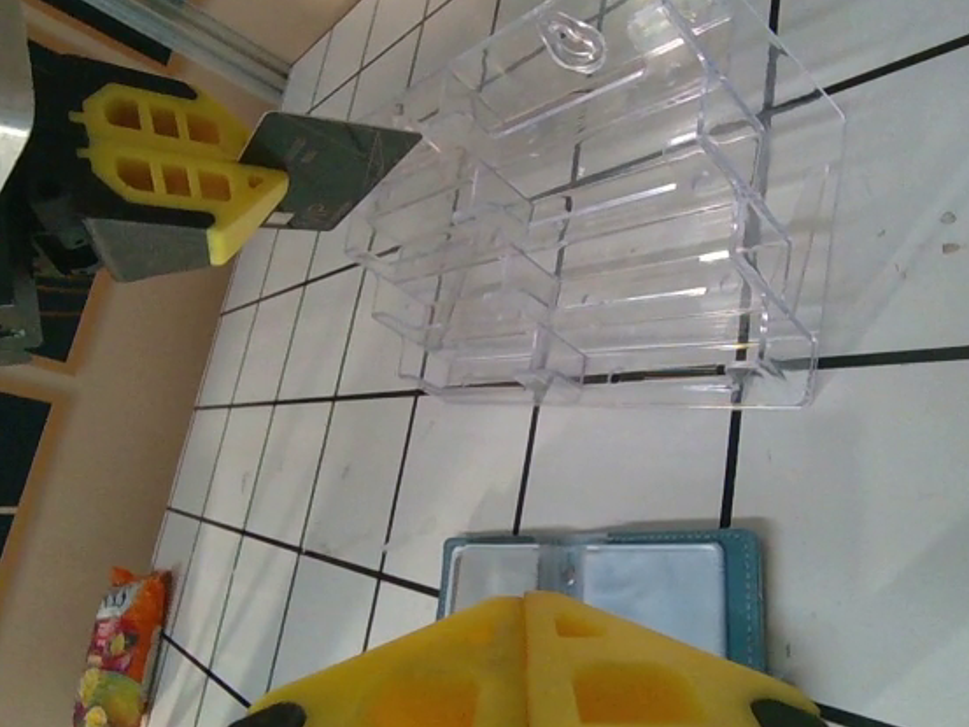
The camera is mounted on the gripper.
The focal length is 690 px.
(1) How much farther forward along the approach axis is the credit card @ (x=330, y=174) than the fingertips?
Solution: ~18.7 cm.
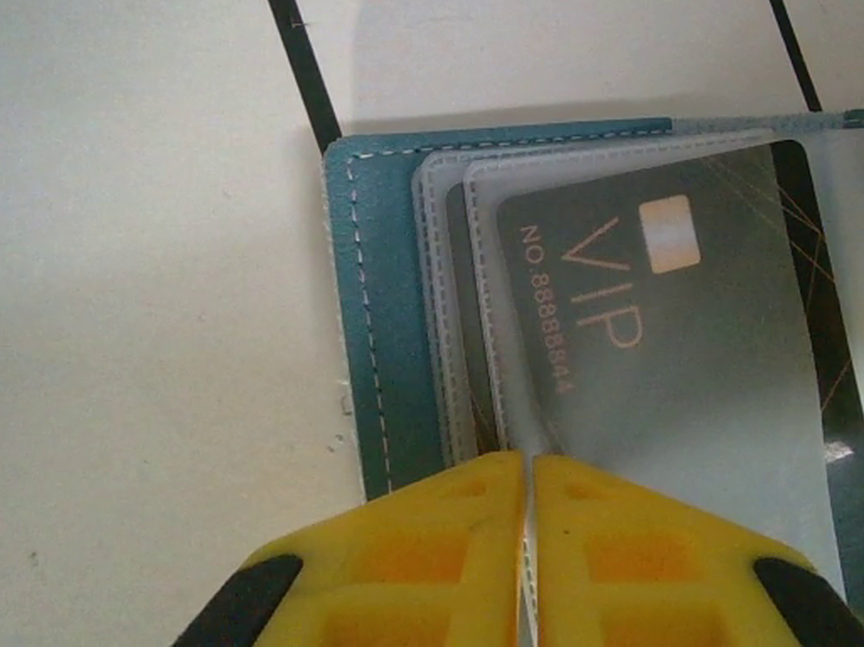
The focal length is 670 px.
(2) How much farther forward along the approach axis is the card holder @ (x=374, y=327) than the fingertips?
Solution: ~0.9 cm.
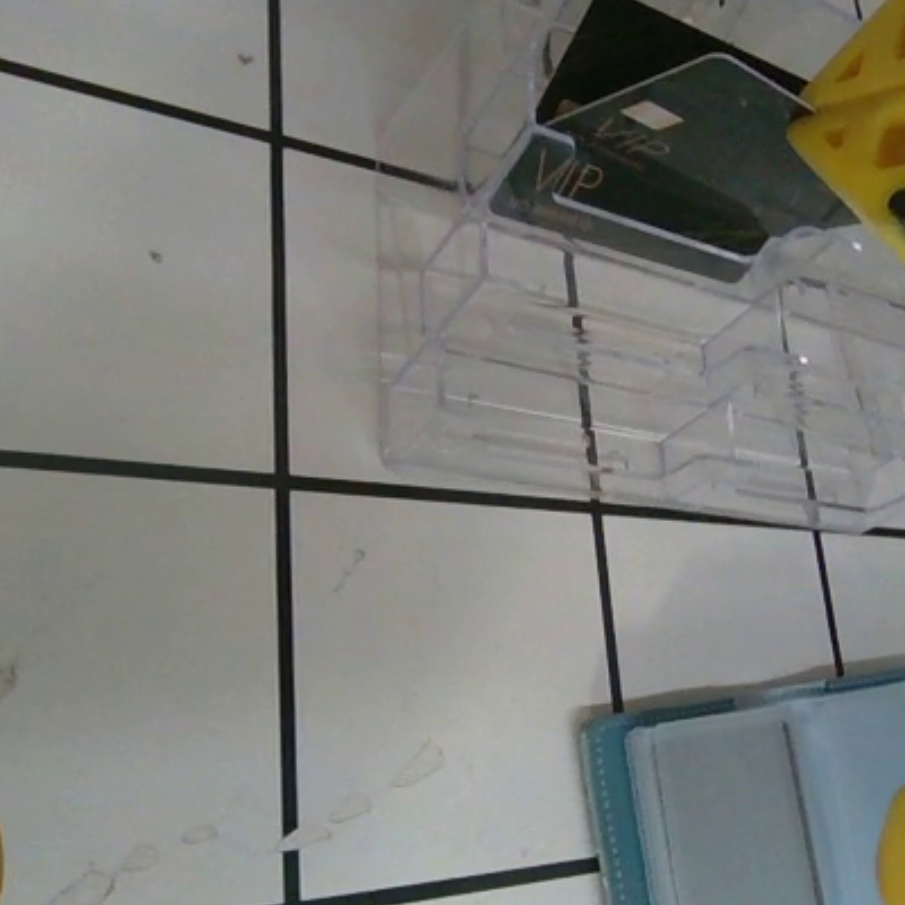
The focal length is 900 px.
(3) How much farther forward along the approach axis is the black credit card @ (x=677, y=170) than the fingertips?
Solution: ~14.6 cm.
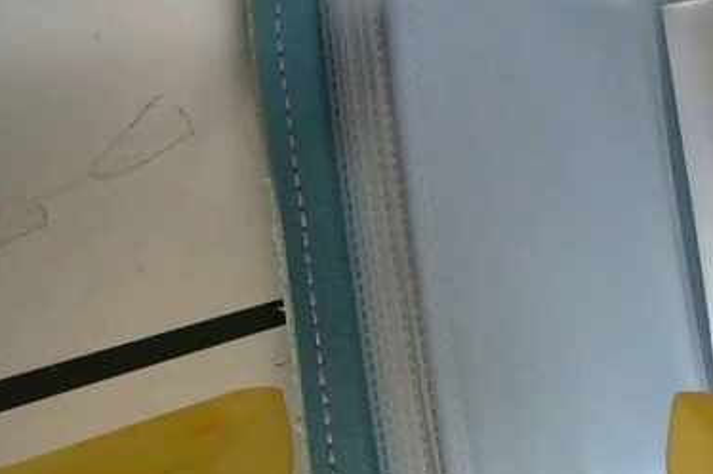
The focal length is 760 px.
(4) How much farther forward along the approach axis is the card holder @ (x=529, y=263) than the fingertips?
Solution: ~3.3 cm.
